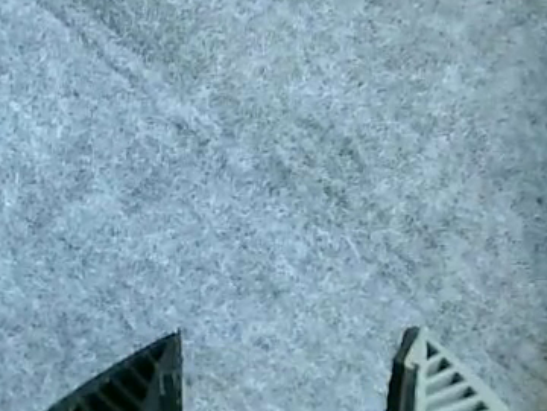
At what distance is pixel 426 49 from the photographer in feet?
0.540

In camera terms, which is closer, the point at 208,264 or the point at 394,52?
the point at 208,264

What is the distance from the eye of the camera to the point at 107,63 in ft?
0.463

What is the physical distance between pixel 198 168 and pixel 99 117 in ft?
0.074

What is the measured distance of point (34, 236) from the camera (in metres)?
0.130

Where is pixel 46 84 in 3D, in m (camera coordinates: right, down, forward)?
(-0.046, -0.024, 0.136)

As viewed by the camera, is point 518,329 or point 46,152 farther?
point 518,329

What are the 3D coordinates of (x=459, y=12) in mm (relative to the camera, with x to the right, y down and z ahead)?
(43, -45, 169)

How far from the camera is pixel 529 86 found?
172mm

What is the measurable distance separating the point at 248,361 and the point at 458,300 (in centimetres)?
5.0

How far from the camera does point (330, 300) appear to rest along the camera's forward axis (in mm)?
147

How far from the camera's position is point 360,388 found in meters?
0.146

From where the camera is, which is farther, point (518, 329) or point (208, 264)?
point (518, 329)

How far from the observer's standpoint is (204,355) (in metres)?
0.137

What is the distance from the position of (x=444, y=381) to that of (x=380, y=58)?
0.079 meters

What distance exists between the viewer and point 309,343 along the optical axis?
0.144 meters

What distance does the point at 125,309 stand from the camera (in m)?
0.133

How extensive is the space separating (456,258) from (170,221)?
0.213ft

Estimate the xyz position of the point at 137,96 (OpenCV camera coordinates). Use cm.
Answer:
(-2.8, -2.2, 14.2)

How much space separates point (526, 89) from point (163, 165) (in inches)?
3.51

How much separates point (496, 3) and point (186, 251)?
0.316ft
